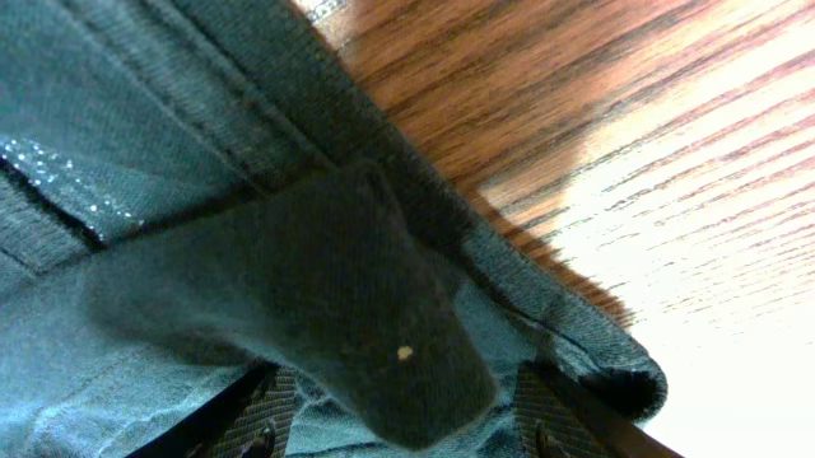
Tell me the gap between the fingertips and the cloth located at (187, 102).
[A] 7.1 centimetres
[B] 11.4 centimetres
[A]
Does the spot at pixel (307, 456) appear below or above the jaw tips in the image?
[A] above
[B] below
[B]
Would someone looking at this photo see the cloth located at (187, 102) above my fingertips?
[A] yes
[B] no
[A]
